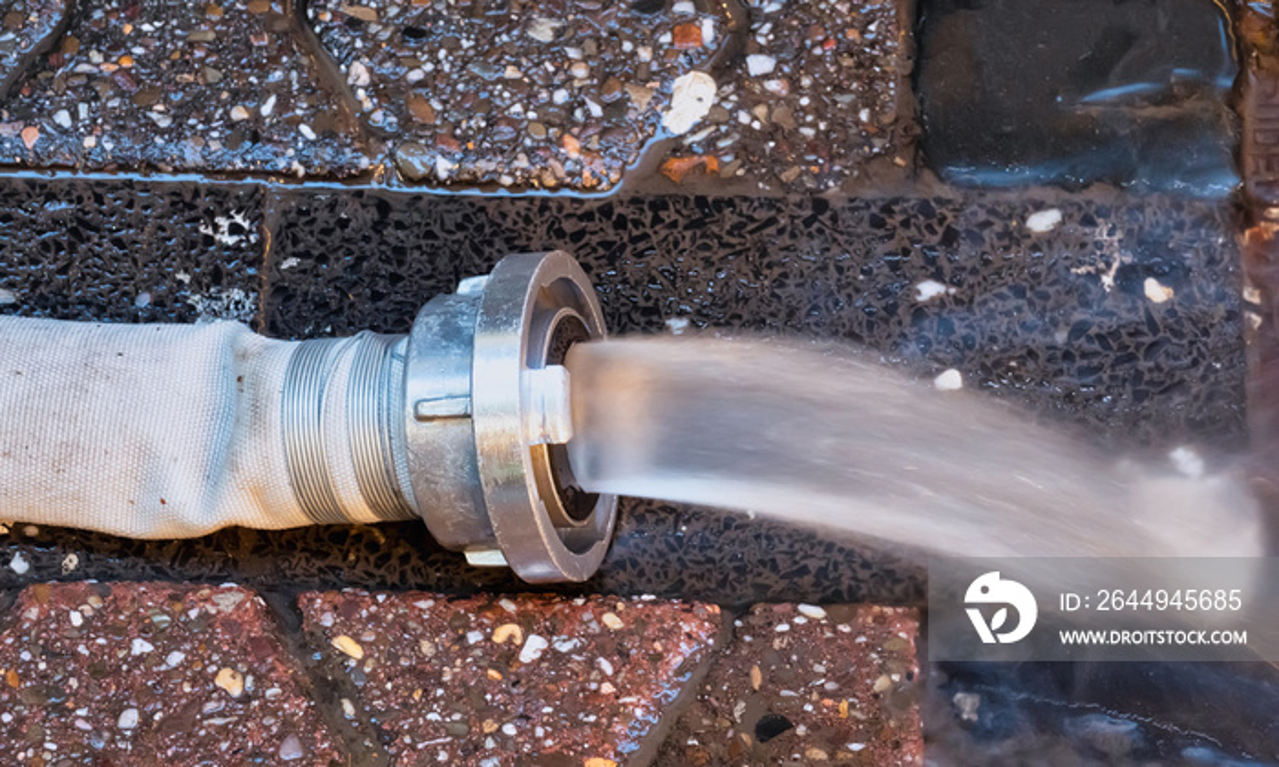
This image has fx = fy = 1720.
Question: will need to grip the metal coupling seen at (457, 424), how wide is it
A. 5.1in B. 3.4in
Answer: B

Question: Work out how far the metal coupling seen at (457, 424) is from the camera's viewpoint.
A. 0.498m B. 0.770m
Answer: A

